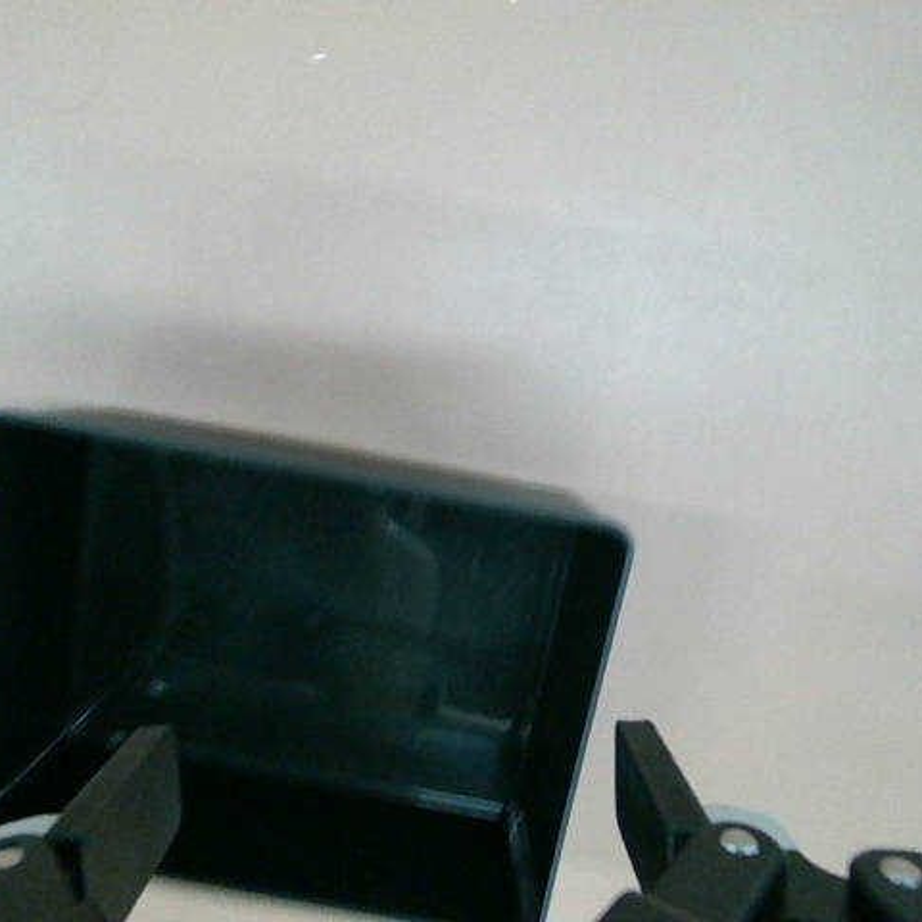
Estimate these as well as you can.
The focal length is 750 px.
how much to nudge the hand left or right for the box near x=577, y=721
A: 8.2 cm to the right
B: 8.2 cm to the left
=> A
How far in front of the tool tip does the box sit along the gripper's axis, ignoring sideways offset?
A: 21.8 cm
B: 10.8 cm
=> A
